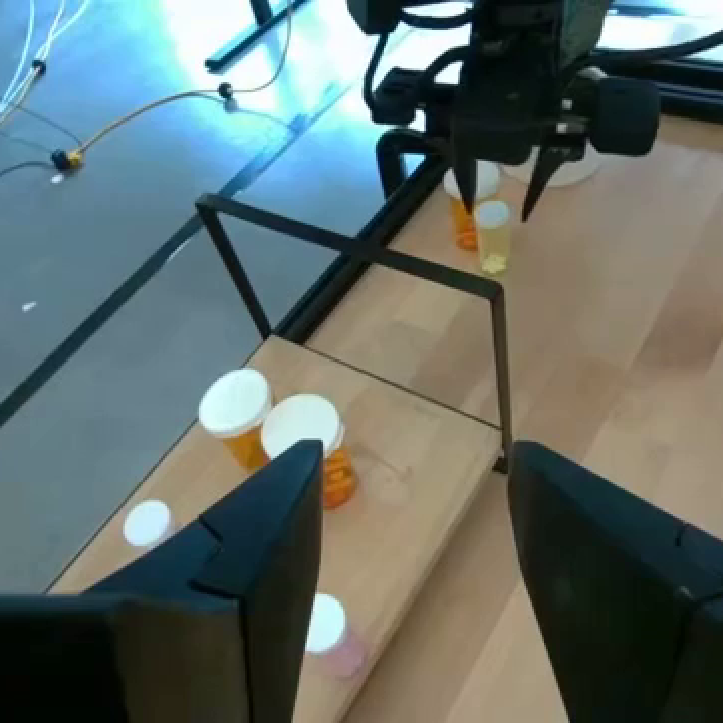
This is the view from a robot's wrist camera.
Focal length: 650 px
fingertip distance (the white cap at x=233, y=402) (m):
0.282
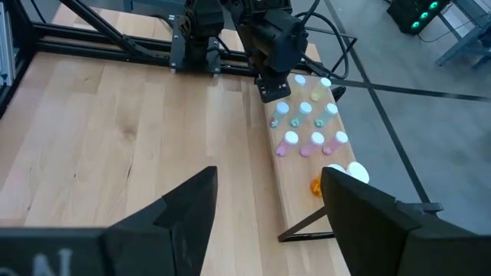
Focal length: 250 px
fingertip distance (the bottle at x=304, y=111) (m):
0.430
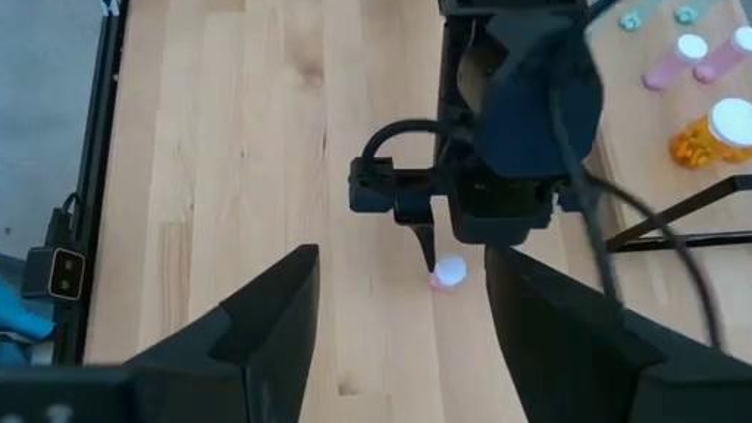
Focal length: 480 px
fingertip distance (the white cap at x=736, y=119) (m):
0.443
